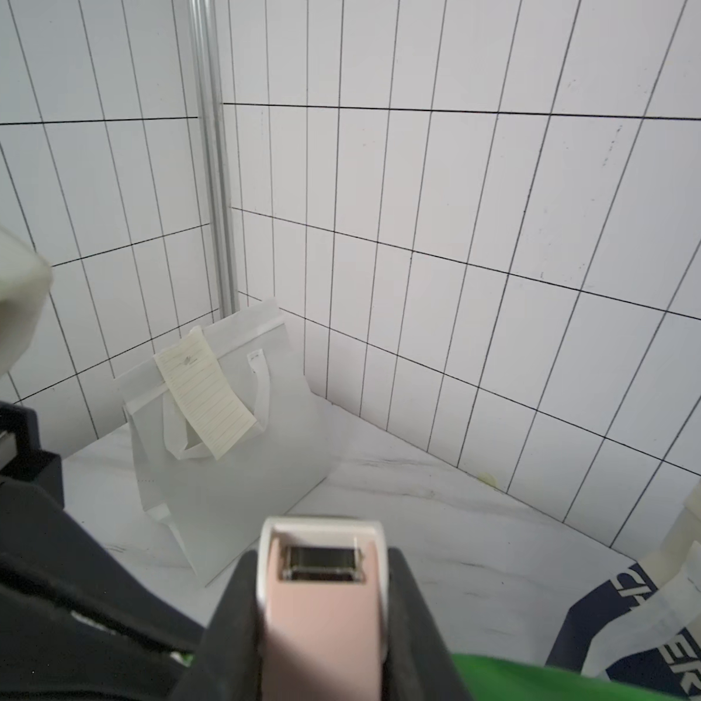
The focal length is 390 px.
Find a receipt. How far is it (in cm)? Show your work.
Pixel: (218, 417)
Edge pixels: (175, 345), (234, 443)
Size in the image = sqrt((234 - 175)^2 + (443 - 345)^2) = 114 px
True size ≈ 12.5 cm
Distance = focal length * true size / size in the image = 390 * 12.5 / 114 = 42.8 cm
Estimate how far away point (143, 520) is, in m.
0.534
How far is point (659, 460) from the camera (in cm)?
45.3
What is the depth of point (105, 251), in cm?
61.9
